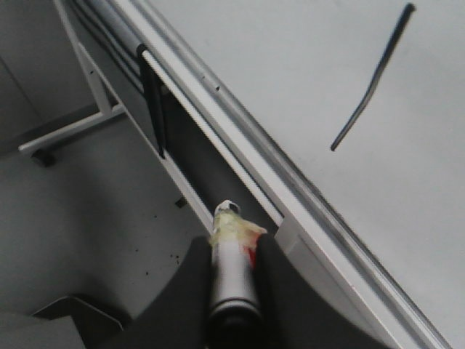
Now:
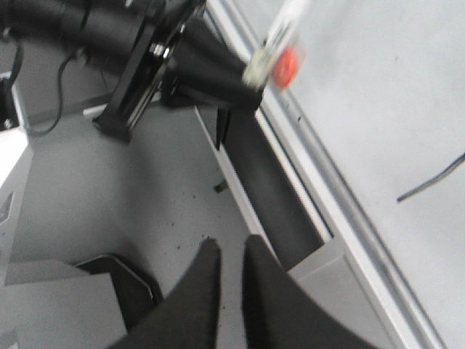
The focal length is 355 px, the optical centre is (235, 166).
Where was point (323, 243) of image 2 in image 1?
[277, 228]
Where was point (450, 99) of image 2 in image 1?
out of view
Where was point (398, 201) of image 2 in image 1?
[332, 149]
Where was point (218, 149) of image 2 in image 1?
[163, 158]
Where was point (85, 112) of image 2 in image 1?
[22, 147]
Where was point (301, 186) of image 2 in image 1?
[242, 169]
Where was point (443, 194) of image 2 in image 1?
[376, 121]
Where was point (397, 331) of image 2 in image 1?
[369, 308]
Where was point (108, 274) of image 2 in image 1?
[70, 317]
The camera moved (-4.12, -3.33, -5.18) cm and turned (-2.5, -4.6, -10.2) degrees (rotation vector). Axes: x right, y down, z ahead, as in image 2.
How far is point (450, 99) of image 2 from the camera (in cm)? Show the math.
Match in image 1: out of view, so can't triangulate
Estimated depth ~ 19.7 cm
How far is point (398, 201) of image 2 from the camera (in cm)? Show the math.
Match in image 1: (332, 149)
Lens distortion: small
Without the rotation = (332, 149) rotated by (2.5, 4.6, 10.2) degrees = (366, 153)
Disparity in y = 153 - 201 = -48 px
Pixels from centre = 153 - 166 = -13 px
Depth = (focal length * move down - pixels from centre * move ahead) / disparity = (355 * (-3.33) - (-13) * (-5.18)) / (-48) = (-1182.15 - 67.34) / (-48) = -1249.49 / (-48) = 26.0 cm
